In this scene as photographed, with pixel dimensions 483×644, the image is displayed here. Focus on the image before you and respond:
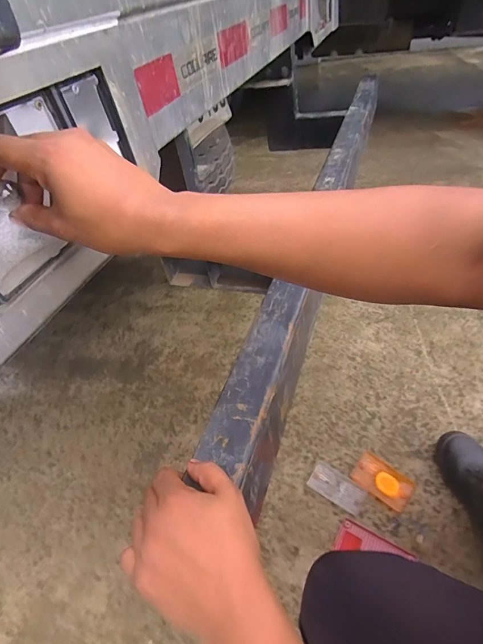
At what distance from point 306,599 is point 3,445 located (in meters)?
0.904

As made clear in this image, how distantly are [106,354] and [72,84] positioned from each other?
0.974 metres

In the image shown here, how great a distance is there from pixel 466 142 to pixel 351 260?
213.1 centimetres

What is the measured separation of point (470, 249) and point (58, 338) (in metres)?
1.334

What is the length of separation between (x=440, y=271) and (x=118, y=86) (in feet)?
1.173

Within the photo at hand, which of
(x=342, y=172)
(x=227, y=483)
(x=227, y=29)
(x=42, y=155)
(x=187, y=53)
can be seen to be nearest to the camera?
(x=42, y=155)

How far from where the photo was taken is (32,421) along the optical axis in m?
1.058

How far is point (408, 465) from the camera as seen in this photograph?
82.6 cm

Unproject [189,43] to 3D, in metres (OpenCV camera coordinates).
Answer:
(-0.071, -0.380, 0.492)

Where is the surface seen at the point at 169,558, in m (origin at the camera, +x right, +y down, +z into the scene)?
(-0.055, 0.180, 0.284)

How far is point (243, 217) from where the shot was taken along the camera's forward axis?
0.887 ft

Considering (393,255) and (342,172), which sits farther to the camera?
(342,172)

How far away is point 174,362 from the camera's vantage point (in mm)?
1147

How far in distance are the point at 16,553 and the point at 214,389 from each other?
1.863ft

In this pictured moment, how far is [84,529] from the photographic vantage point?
2.740 ft

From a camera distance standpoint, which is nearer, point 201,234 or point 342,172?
point 201,234

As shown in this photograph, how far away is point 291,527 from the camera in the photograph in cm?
77.9

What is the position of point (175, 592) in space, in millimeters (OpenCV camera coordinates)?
(-48, 198, 274)

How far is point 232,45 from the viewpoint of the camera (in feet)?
2.003

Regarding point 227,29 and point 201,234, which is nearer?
point 201,234

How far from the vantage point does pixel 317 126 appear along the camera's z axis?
1.088 metres

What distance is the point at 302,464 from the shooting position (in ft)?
2.867

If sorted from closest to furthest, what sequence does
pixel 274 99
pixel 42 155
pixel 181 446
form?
1. pixel 42 155
2. pixel 181 446
3. pixel 274 99
